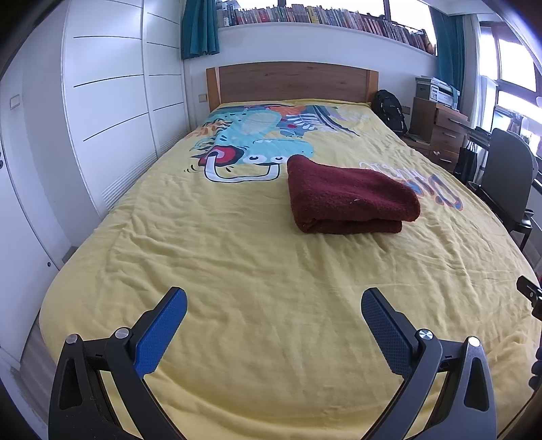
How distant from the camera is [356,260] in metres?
0.341

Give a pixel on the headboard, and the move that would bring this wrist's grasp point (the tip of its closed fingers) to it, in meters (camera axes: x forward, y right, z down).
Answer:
(291, 81), offset (1.364, 0.173, -1.340)

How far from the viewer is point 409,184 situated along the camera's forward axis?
542 millimetres

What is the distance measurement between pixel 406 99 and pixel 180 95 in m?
2.243

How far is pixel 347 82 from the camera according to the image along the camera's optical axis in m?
1.441

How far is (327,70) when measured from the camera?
1403 mm

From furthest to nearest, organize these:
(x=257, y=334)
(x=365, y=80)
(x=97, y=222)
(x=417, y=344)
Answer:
1. (x=365, y=80)
2. (x=97, y=222)
3. (x=257, y=334)
4. (x=417, y=344)

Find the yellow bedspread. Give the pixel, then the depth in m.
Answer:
(236, 270), 0.337 m

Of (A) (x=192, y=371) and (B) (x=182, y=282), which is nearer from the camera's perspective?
(A) (x=192, y=371)

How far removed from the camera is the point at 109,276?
1.022 ft

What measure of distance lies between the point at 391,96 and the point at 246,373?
2.137 m

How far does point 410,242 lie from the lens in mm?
358

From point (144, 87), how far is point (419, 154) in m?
1.787

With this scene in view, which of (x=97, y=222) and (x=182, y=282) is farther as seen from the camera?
(x=97, y=222)

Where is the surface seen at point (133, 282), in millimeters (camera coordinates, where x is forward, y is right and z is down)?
(303, -247, 97)

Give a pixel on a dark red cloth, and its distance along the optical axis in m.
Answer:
(349, 198), 0.359 m

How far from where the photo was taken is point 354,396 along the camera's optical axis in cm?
18.0

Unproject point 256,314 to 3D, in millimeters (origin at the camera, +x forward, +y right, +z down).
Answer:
(277, -22, 122)

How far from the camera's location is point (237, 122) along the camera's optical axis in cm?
124.7

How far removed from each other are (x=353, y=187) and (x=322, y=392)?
37.0cm
